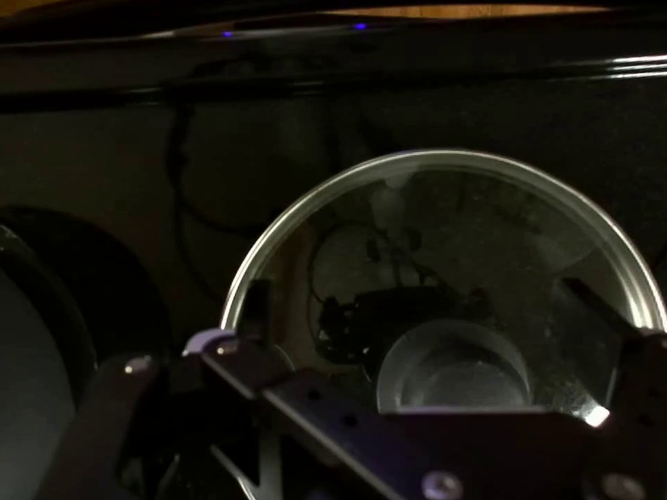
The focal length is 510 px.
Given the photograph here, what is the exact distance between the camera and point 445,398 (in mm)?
171

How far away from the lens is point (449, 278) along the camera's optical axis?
22.8 centimetres

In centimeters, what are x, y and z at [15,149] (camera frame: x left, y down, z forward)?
(14.0, -4.4, 22.1)

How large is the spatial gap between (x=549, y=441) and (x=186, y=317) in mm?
170

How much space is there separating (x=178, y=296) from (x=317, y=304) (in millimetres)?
62

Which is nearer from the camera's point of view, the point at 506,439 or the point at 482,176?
the point at 506,439

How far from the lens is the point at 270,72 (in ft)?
0.723

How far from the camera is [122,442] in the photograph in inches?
3.38

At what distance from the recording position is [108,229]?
0.733ft

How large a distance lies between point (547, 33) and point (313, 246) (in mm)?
138

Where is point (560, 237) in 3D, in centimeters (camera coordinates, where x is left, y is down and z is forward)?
(-9.8, -0.6, 22.4)

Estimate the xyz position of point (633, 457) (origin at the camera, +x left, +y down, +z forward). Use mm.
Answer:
(-44, 31, 76)

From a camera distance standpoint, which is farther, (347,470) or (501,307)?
(501,307)

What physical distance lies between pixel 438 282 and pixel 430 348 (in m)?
0.048

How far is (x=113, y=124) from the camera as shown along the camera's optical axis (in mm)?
222

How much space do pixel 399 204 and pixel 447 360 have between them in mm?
75

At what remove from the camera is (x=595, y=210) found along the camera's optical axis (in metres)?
0.211

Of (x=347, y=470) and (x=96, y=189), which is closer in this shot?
(x=347, y=470)

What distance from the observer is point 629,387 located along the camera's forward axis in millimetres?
97

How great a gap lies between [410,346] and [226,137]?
119mm

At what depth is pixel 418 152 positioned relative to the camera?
21.4 cm
